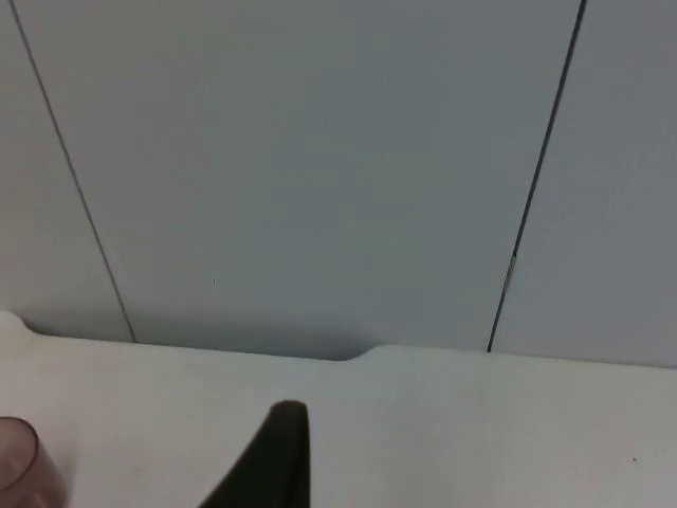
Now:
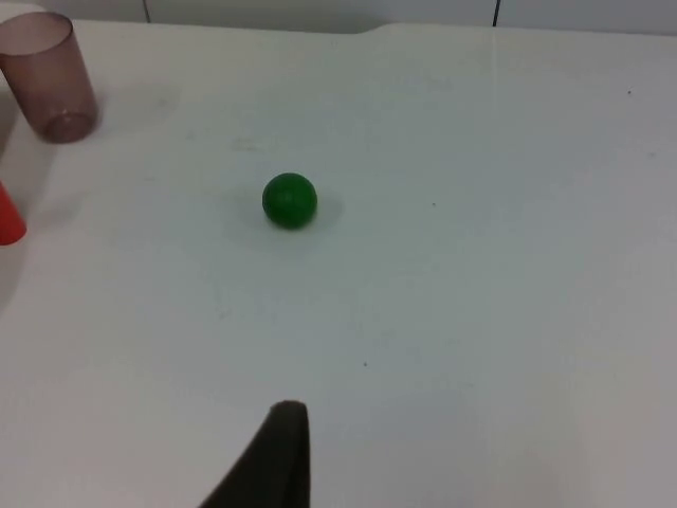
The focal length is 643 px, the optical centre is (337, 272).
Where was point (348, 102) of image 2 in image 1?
[335, 468]
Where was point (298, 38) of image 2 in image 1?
[285, 365]
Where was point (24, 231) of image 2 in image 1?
out of view
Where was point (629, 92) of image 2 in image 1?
[634, 461]
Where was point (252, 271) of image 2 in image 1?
out of view
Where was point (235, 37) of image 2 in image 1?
[220, 363]
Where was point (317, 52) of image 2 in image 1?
[305, 387]
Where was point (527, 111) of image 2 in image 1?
[526, 489]
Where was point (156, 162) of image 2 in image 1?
out of view
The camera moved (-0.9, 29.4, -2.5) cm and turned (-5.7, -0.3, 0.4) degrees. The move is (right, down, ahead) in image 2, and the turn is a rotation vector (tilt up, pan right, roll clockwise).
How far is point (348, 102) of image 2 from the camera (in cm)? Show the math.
Same point in image 1: (335, 468)
Lens distortion: small
With the camera's turn undone = (335, 468) rotated by (5.7, 0.3, -0.4) degrees = (339, 400)
Parallax in y = 400 - 102 = 298 px
Pixels from centre = 400 - 272 = 128 px
Depth = (focal length * move down - pixels from centre * move ahead) / parallax = (643 * 29.4 - 128 * (-2.5)) / 298 = (18904.2 - (-320)) / 298 = 19224.2 / 298 = 64.5 cm
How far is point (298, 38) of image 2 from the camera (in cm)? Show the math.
Same point in image 1: (285, 365)
Lens distortion: small
With the camera's turn undone = (285, 365) rotated by (5.7, 0.3, -0.4) degrees = (289, 301)
Parallax in y = 301 - 38 = 263 px
Pixels from centre = 301 - 272 = 29 px
Depth = (focal length * move down - pixels from centre * move ahead) / parallax = (643 * 29.4 - 29 * (-2.5)) / 263 = (18904.2 - (-72.5)) / 263 = 18976.7 / 263 = 72.2 cm
